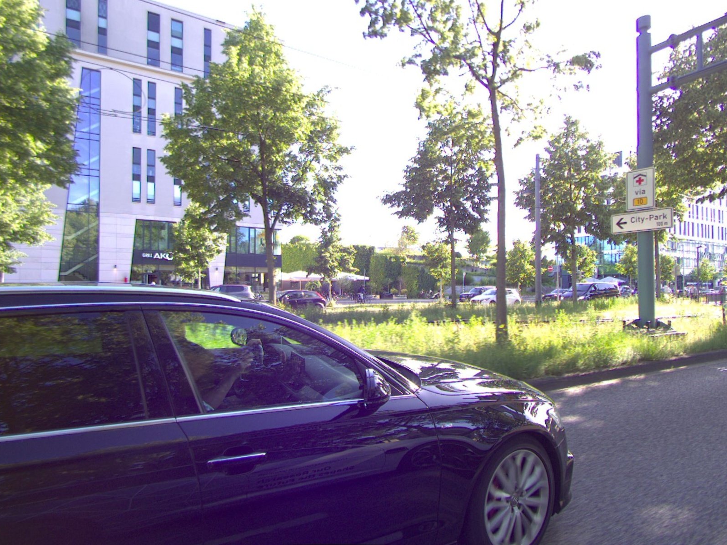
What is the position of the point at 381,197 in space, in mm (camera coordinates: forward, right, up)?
(21219, 832, 3391)

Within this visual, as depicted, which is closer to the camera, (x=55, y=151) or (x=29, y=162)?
(x=55, y=151)

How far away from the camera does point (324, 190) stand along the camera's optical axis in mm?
18483

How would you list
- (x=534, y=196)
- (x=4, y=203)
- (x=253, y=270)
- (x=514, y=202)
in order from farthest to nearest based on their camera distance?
(x=253, y=270) → (x=514, y=202) → (x=534, y=196) → (x=4, y=203)

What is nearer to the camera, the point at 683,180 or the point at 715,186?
the point at 683,180

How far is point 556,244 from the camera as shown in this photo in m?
28.2

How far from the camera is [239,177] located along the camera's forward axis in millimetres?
16677

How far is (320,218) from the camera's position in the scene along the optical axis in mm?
18641

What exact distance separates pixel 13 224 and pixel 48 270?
14327 mm

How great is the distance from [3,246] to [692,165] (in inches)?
1123

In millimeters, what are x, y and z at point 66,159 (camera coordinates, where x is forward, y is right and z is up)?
(14117, -9695, 3557)

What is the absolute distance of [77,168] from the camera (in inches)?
556

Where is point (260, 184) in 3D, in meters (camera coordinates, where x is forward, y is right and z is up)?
(16.93, -3.93, 3.24)

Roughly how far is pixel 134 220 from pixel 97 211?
2.87 meters

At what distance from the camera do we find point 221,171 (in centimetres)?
1604

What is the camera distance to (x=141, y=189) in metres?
37.3

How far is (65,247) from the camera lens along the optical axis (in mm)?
34236

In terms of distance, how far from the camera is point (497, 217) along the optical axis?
803 centimetres

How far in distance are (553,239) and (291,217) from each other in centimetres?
1831

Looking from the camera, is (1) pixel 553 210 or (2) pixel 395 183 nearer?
(2) pixel 395 183

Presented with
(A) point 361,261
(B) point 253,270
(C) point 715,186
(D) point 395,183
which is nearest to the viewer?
(C) point 715,186

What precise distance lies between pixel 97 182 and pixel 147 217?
181 inches

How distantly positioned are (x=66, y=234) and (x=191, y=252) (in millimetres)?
15696
